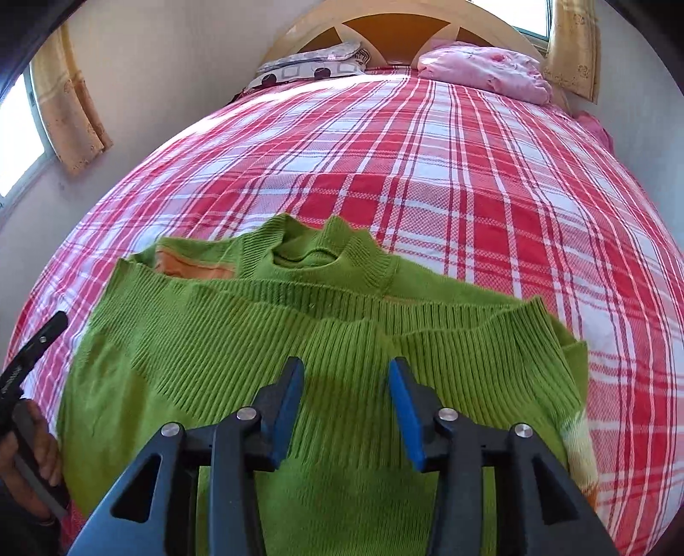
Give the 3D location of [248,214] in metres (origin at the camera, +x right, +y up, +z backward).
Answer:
(-0.102, 0.084, -0.254)

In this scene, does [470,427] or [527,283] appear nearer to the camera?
[470,427]

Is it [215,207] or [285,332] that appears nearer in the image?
[285,332]

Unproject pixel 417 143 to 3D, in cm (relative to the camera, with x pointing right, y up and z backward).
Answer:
(10.2, 21.2, -31.7)

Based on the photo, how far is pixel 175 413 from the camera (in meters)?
0.11

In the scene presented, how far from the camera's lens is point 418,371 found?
0.416 ft

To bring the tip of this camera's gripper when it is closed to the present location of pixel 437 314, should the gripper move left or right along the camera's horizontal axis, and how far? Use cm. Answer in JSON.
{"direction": "right", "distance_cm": 5.5}

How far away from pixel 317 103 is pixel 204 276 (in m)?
0.58

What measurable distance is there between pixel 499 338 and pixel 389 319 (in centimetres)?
6.7

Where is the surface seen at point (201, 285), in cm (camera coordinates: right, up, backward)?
(-10.1, 0.6, -16.4)

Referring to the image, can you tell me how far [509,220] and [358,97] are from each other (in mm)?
557

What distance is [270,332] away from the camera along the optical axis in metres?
0.14

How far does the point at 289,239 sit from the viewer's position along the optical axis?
8.01 inches

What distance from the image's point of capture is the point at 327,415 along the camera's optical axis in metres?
0.11

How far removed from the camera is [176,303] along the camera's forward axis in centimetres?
16.2

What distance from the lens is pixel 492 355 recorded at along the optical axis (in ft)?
0.41

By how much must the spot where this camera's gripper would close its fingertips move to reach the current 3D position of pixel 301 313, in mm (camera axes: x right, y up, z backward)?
(-26, 25, -19)

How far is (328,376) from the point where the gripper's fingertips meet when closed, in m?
0.01

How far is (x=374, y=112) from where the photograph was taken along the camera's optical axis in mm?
426

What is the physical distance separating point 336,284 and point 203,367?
0.309ft

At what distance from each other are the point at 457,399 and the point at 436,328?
4.5 centimetres

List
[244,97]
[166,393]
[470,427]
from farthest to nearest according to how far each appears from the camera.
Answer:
1. [244,97]
2. [166,393]
3. [470,427]

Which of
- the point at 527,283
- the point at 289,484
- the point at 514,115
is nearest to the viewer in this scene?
the point at 289,484

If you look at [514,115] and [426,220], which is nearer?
[426,220]

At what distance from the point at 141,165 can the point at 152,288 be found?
727 mm

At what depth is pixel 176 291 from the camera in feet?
0.56

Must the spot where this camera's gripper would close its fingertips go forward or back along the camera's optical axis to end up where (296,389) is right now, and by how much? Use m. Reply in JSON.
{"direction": "back", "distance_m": 0.030}
